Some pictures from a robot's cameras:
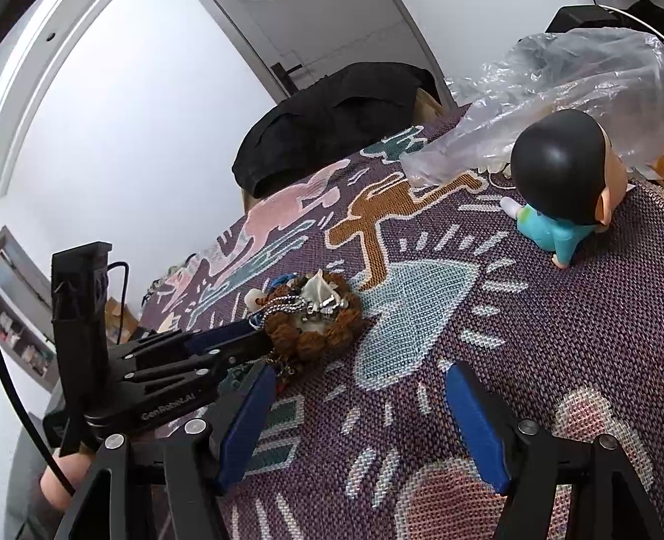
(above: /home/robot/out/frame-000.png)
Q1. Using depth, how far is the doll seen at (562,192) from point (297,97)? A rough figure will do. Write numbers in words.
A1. Seven hundred three millimetres

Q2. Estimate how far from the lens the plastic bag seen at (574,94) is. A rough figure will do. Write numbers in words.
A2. One hundred nineteen millimetres

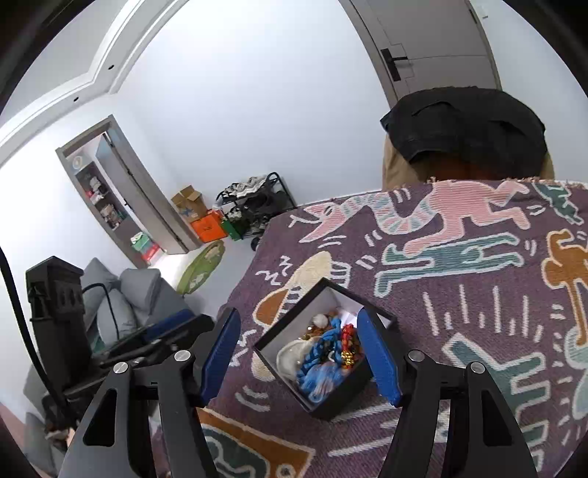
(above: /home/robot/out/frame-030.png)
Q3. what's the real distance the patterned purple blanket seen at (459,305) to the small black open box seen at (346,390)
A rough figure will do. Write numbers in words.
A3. One hundred sixty-two millimetres

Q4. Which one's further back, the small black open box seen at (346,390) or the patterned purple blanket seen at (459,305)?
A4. The patterned purple blanket

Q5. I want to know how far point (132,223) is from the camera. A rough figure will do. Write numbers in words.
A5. Two thousand nine hundred twenty-seven millimetres

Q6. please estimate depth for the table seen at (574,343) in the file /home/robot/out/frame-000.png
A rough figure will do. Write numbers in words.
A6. One hundred eight millimetres

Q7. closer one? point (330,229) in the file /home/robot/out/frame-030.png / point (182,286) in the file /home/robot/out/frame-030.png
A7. Point (330,229) in the file /home/robot/out/frame-030.png

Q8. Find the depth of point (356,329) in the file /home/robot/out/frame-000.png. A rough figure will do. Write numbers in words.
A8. Two hundred ten millimetres

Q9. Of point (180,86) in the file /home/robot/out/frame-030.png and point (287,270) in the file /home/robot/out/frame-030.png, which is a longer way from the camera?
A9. Point (180,86) in the file /home/robot/out/frame-030.png

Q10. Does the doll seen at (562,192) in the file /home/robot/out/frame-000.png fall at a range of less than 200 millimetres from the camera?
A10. Yes

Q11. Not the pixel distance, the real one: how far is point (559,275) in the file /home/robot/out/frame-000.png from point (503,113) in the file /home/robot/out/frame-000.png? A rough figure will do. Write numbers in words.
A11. One hundred fourteen millimetres

